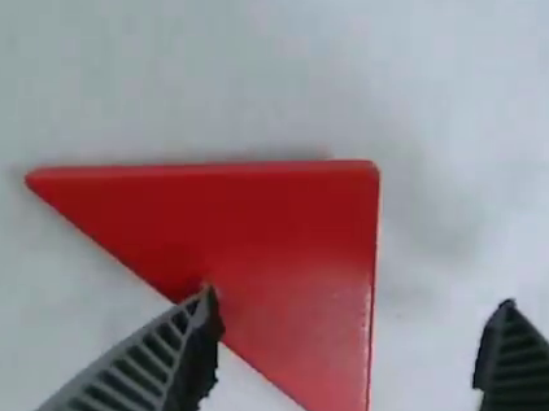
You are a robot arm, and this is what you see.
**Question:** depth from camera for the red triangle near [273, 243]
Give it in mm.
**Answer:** 128

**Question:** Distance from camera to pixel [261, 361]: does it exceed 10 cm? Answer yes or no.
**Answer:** Yes

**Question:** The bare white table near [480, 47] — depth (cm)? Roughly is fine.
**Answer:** 14

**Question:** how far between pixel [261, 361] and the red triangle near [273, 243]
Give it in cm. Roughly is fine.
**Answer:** 3

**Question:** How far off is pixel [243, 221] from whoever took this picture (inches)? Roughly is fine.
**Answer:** 5

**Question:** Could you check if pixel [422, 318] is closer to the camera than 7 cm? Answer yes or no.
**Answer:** No

